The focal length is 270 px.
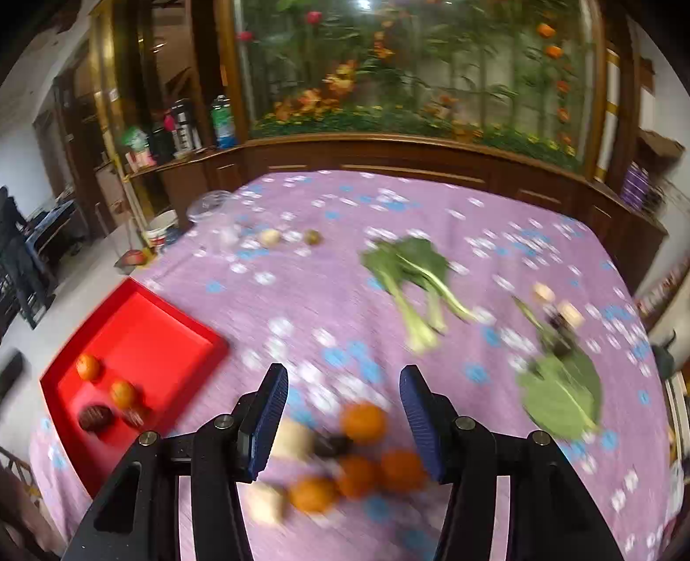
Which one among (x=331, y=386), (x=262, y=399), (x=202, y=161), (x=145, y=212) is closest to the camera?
(x=262, y=399)

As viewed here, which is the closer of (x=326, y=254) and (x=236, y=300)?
(x=236, y=300)

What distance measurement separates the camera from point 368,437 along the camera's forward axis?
0.586 feet

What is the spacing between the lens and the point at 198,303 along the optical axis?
0.327 m

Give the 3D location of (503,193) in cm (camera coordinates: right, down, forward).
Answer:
(73.7, -41.8, 105.6)

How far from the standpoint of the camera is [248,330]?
0.288 m

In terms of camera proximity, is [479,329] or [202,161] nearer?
[479,329]

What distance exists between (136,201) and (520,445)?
2.357 metres

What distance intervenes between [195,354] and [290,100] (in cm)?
131.8

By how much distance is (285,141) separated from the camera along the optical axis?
1188 millimetres

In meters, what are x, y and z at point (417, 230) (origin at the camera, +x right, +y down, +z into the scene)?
(0.117, -0.082, 0.422)

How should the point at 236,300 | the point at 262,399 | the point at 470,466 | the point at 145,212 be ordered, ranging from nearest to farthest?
the point at 470,466 < the point at 262,399 < the point at 236,300 < the point at 145,212

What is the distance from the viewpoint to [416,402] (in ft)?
0.284

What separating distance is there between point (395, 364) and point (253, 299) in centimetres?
19.1

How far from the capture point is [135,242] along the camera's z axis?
185.0 cm

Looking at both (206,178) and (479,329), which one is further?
(206,178)

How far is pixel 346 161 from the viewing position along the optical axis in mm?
1196

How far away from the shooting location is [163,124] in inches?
54.11

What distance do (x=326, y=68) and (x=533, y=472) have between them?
140.0 centimetres

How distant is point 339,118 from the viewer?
1129mm

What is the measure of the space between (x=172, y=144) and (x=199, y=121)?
249 mm

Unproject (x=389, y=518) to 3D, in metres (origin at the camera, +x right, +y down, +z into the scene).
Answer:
(0.034, 0.175, 0.140)

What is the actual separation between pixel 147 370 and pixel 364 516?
274 millimetres
